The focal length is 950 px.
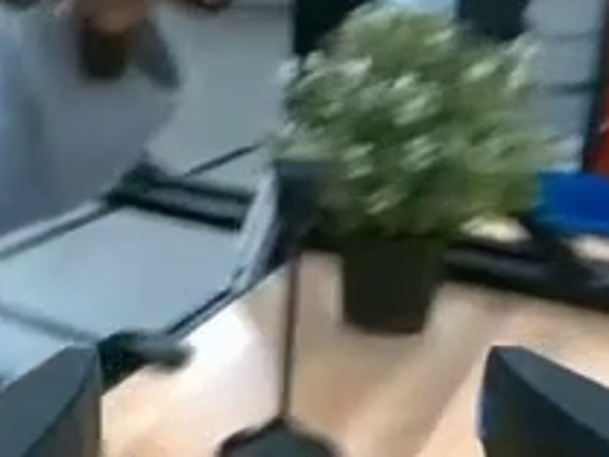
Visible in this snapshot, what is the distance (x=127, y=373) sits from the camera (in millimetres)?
599

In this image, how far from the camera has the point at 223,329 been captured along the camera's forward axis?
667mm

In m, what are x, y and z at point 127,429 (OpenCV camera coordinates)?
(-0.103, 0.115, 0.536)

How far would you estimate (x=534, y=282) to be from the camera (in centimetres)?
75.0

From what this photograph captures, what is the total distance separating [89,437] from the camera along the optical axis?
95 mm

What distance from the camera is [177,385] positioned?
1.927 ft

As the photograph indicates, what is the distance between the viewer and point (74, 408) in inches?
3.46

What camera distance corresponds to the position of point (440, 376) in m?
0.628

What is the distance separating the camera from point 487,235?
0.794 metres

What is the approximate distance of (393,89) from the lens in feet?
1.908
